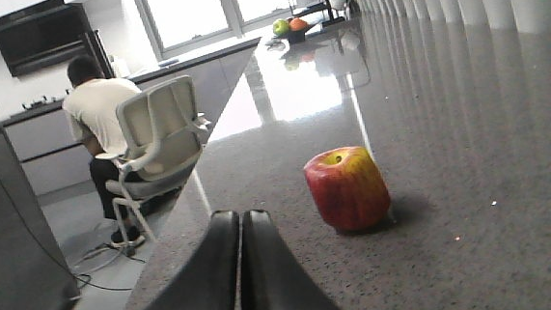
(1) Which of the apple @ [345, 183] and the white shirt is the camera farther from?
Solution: The white shirt.
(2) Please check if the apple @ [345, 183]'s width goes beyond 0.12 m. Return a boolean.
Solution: False
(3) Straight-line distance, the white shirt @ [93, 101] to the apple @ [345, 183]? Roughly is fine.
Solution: 2.3 m.
